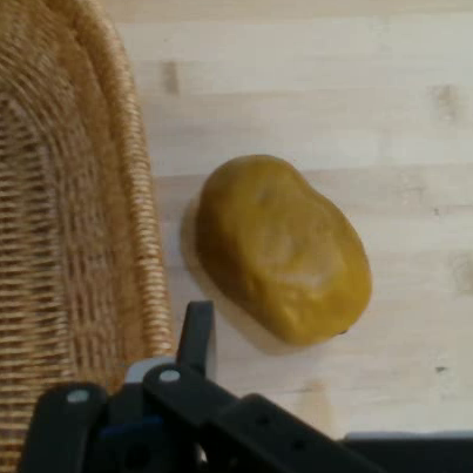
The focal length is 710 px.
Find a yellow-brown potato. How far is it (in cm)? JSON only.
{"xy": [279, 250], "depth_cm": 29.8}
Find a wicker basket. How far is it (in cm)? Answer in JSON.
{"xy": [42, 271], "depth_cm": 33.3}
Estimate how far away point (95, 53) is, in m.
0.315
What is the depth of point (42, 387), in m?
0.313
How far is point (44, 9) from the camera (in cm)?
34.5
